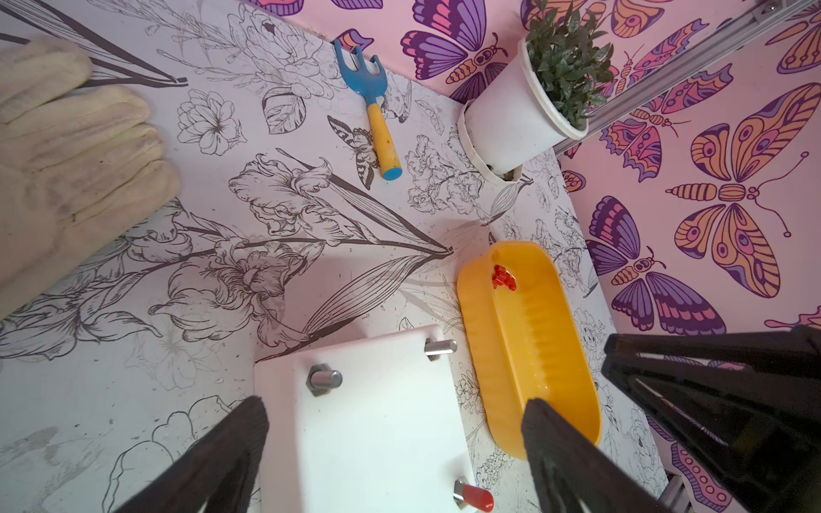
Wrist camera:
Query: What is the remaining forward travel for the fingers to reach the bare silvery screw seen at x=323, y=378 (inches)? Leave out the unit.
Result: 1.6
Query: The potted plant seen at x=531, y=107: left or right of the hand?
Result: right
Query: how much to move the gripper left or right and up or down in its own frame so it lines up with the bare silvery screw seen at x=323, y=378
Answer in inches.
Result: 1.5 left, then 1.2 down
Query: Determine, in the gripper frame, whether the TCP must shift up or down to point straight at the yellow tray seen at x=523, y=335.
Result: down
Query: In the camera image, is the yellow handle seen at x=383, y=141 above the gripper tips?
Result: yes
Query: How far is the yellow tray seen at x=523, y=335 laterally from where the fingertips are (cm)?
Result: 19.2 right
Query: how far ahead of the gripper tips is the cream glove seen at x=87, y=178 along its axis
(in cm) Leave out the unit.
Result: 13.5
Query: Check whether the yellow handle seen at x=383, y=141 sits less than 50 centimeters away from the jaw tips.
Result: yes
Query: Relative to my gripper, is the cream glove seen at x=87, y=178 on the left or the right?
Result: left
